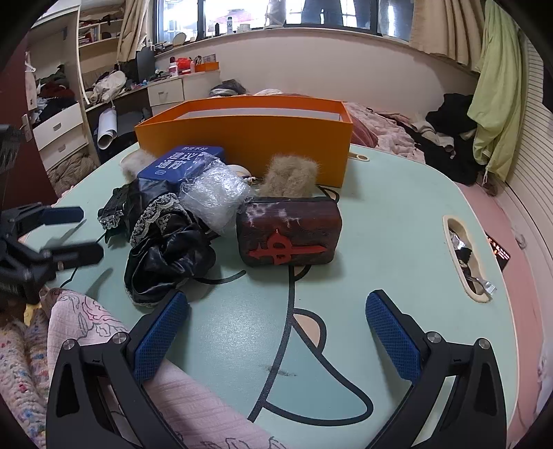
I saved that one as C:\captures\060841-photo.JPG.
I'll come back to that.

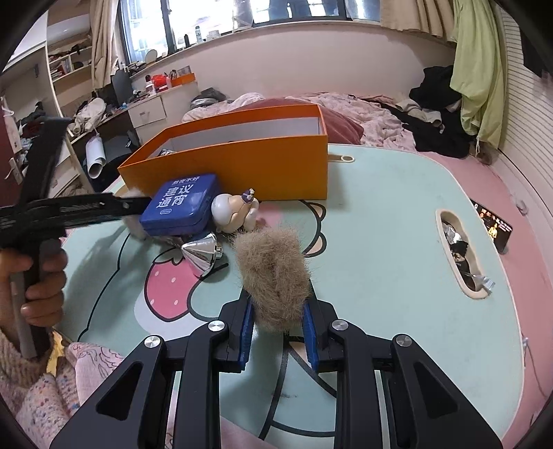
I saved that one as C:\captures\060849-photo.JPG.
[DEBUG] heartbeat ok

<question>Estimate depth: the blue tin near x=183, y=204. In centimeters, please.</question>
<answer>Maybe 15.9 centimeters.</answer>
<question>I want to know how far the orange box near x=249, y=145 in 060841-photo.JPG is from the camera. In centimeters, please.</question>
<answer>Roughly 18.6 centimeters from the viewpoint.</answer>
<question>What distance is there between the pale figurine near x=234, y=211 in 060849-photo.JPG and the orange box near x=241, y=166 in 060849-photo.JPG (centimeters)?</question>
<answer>4.6 centimeters</answer>
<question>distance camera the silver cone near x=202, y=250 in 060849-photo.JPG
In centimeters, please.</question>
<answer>The depth is 14.7 centimeters.</answer>
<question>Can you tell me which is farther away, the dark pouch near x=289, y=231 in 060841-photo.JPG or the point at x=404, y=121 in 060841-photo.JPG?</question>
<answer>The point at x=404, y=121 in 060841-photo.JPG is the farther one.</answer>
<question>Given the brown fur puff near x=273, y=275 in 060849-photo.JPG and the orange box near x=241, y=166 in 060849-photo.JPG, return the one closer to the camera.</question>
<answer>The brown fur puff is closer to the camera.</answer>
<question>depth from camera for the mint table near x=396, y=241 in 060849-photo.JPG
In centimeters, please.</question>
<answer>I'd say 15.5 centimeters.</answer>
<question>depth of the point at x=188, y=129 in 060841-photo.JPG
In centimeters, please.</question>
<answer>Estimated at 18.2 centimeters.</answer>
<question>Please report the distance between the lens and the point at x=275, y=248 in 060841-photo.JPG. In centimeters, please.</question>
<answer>The camera is 11.7 centimeters from the point at x=275, y=248 in 060841-photo.JPG.</answer>
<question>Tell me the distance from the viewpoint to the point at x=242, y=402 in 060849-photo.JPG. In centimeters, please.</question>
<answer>I'd estimate 9.0 centimeters.</answer>
